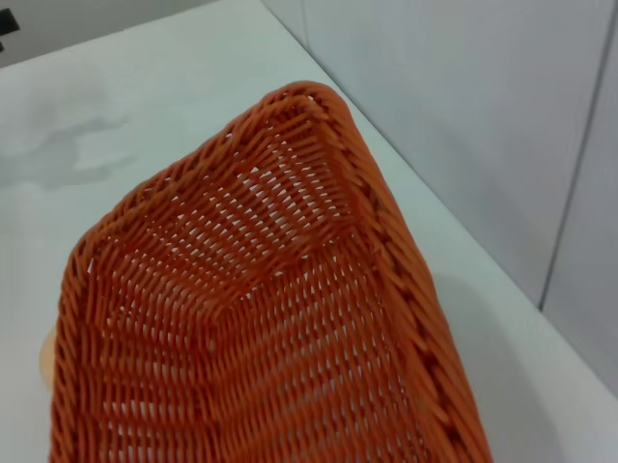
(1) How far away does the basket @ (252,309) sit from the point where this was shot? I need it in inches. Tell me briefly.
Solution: The basket @ (252,309) is at a depth of 16.5 inches.
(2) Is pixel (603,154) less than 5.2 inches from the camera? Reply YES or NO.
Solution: NO.
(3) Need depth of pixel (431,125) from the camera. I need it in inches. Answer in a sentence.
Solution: Relative to the camera, pixel (431,125) sits at a depth of 16.7 inches.
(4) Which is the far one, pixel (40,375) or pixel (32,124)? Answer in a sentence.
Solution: In terms of distance to the camera, between pixel (40,375) and pixel (32,124) the larger belongs to pixel (32,124).
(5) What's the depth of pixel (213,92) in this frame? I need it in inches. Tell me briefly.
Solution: The distance from the camera to pixel (213,92) is 23.7 inches.
